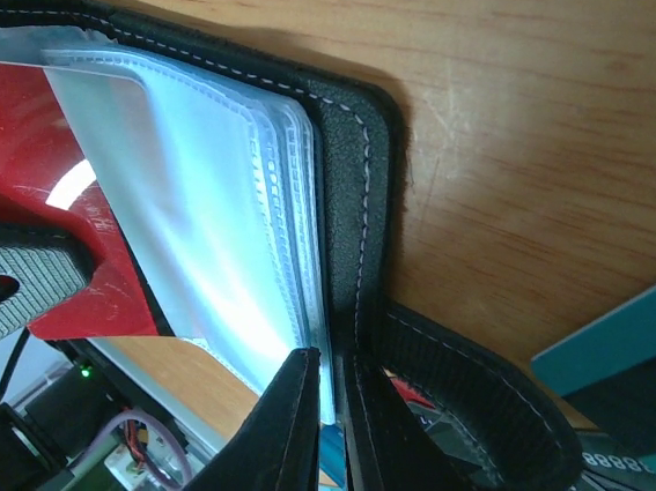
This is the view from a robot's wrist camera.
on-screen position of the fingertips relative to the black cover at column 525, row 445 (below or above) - Above.
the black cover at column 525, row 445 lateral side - Right.
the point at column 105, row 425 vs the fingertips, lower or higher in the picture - Lower.
